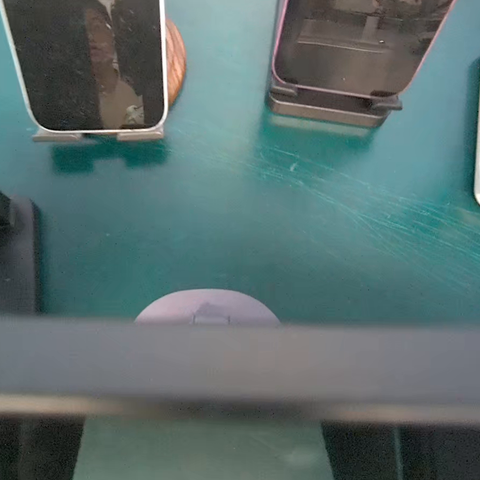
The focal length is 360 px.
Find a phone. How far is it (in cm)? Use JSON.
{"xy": [80, 6], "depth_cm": 16.4}
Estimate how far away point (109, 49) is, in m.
0.17
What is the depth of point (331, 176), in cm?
20.4
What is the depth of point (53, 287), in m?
0.18
